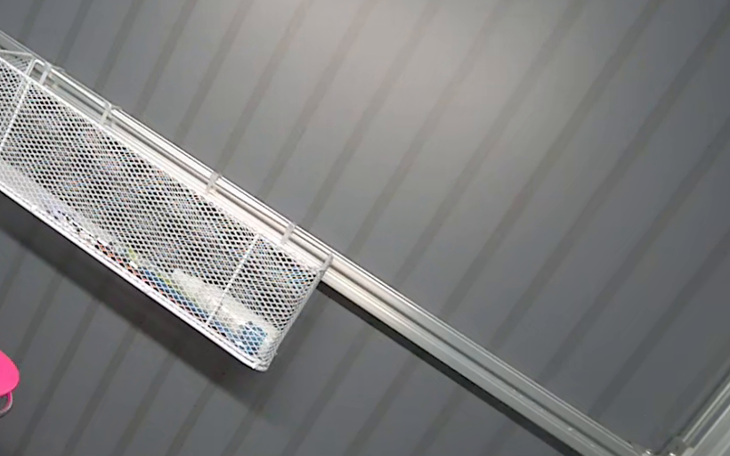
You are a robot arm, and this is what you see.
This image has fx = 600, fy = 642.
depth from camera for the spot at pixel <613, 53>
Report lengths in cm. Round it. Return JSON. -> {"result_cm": 67}
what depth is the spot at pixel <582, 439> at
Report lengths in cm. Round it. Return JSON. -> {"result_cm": 66}
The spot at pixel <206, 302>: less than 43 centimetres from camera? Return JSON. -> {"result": false}
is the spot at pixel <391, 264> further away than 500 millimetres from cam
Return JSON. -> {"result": true}
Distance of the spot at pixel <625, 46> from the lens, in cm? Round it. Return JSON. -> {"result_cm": 67}
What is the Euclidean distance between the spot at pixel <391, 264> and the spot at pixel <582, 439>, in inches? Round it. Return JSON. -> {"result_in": 10}
